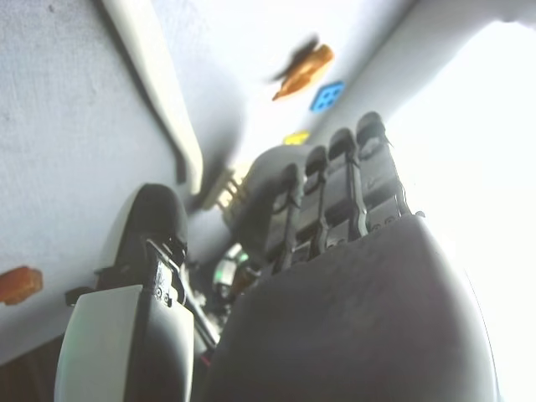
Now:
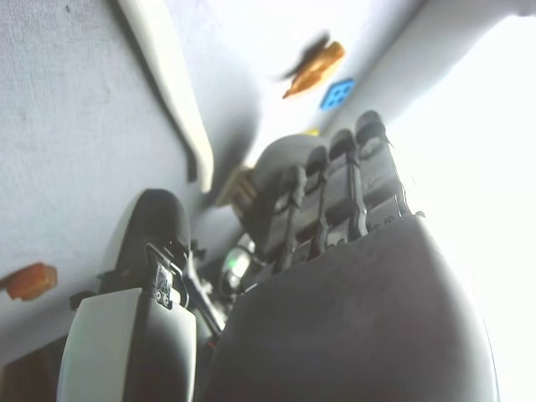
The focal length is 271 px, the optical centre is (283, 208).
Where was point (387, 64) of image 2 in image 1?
[376, 67]
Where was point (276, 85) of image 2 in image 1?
[265, 88]
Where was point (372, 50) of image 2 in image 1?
[361, 53]
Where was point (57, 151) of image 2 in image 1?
[41, 152]
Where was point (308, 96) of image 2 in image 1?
[298, 98]
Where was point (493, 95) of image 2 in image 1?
[479, 98]
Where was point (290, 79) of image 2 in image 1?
[279, 82]
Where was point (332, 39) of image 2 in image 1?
[321, 42]
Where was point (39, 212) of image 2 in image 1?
[24, 214]
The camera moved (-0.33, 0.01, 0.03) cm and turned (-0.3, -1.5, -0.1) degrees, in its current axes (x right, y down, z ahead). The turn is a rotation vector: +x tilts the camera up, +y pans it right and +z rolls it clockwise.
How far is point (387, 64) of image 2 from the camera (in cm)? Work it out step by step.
In image 1: (376, 67)
Lens distortion: small
Corrected for the turn = (376, 67) rotated by (0.3, 1.5, 0.1) degrees = (385, 64)
Disparity in x = 385 − 387 = -2 px, too small to triangulate
Estimated depth ≈ 38.5 cm
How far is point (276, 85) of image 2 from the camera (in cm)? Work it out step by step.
In image 1: (265, 88)
Lens distortion: small
Corrected for the turn = (265, 88) rotated by (0.3, 1.5, 0.1) degrees = (272, 86)
Disparity in x = 272 − 276 = -4 px, too small to triangulate
Estimated depth ≈ 29.8 cm
